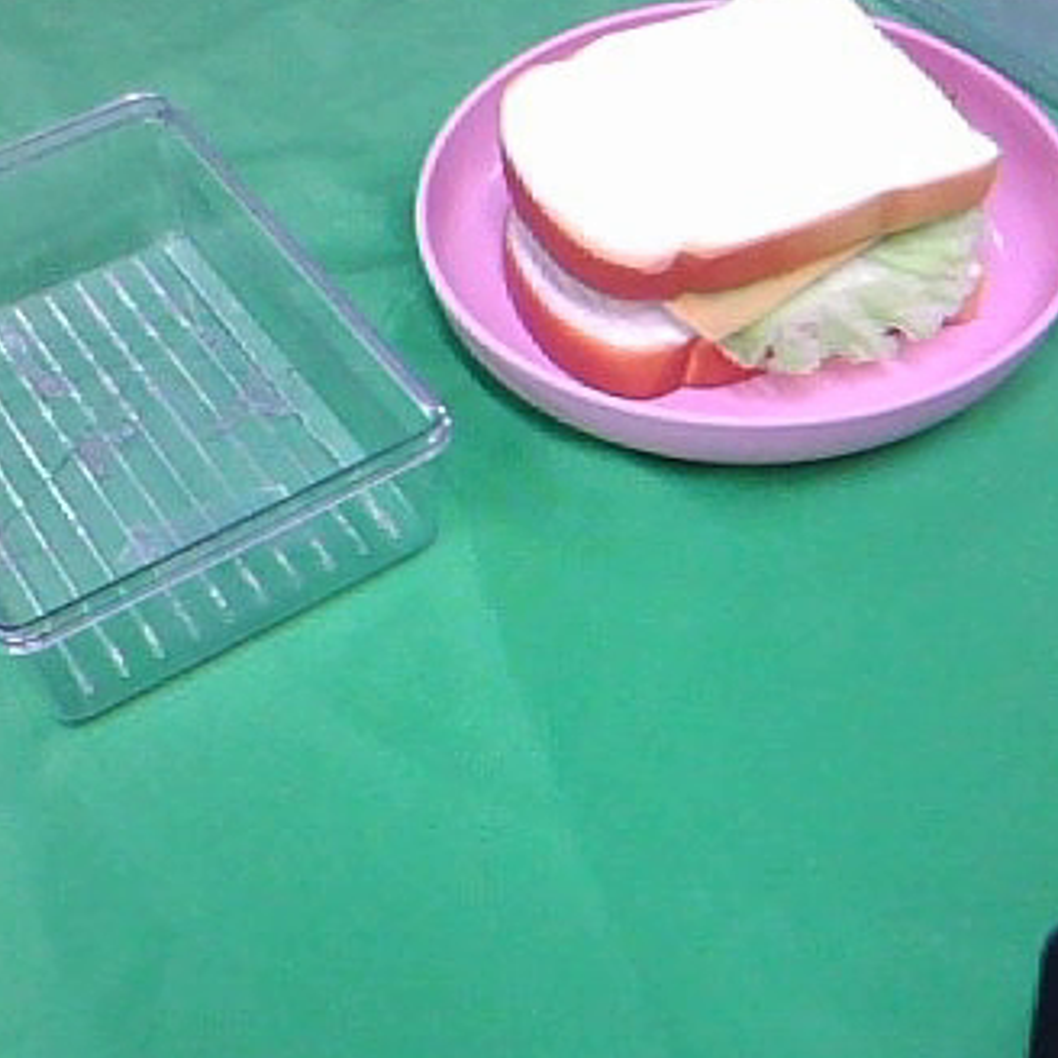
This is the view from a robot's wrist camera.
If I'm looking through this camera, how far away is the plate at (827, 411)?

47.8 centimetres.

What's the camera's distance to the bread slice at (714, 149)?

47.8 centimetres.

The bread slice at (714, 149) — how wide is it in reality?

13.3 centimetres.

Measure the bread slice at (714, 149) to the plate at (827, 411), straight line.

8.5 centimetres.

